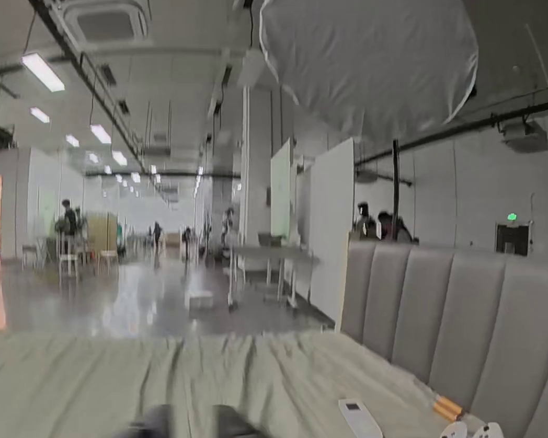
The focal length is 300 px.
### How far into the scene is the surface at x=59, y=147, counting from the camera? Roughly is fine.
Roughly 648 cm from the viewpoint.

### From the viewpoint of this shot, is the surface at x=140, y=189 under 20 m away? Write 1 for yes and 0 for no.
1

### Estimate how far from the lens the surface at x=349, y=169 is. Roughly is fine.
Roughly 280 cm from the viewpoint.

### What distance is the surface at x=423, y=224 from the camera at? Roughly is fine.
869 cm from the camera.

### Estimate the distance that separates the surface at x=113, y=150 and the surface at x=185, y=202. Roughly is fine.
Approximately 239 cm.

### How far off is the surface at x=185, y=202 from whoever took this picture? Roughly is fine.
About 719 cm from the camera.

